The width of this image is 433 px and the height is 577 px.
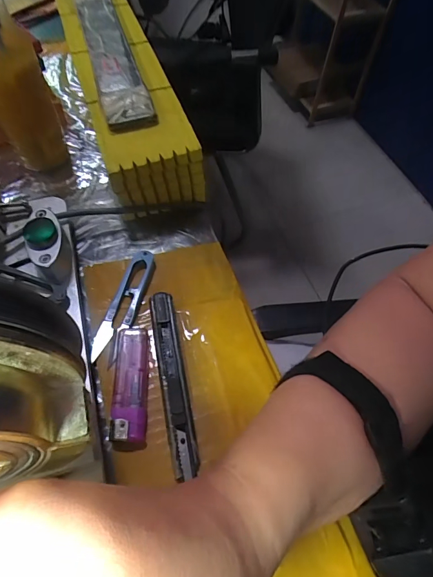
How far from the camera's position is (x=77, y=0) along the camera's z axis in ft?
1.550

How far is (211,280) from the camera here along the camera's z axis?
321mm

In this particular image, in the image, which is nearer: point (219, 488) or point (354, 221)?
point (219, 488)

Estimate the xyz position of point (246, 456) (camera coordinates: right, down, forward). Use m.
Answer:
(0.014, 0.076, 0.169)

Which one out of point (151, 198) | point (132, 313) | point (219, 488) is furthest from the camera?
point (151, 198)

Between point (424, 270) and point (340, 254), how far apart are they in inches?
50.62

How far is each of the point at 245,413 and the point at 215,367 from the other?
0.129 ft

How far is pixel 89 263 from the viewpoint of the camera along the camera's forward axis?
329 millimetres

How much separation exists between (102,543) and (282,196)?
4.513ft

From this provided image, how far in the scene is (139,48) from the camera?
405 millimetres

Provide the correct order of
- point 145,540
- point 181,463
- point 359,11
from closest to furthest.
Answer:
point 145,540
point 181,463
point 359,11

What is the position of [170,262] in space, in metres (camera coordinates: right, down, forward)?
(-0.040, -0.022, 0.324)

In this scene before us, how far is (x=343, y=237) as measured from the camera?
4.892 ft

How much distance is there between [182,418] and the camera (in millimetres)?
247

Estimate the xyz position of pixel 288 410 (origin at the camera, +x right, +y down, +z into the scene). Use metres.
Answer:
(0.037, 0.063, 0.194)

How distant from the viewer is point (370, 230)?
1503 millimetres

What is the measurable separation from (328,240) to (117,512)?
147.9 cm

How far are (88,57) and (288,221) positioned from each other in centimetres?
112.0

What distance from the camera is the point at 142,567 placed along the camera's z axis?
10.8 centimetres

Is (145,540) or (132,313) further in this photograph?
(132,313)

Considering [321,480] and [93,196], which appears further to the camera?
[93,196]

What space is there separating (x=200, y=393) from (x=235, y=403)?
0.085 ft

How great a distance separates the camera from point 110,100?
0.344 meters
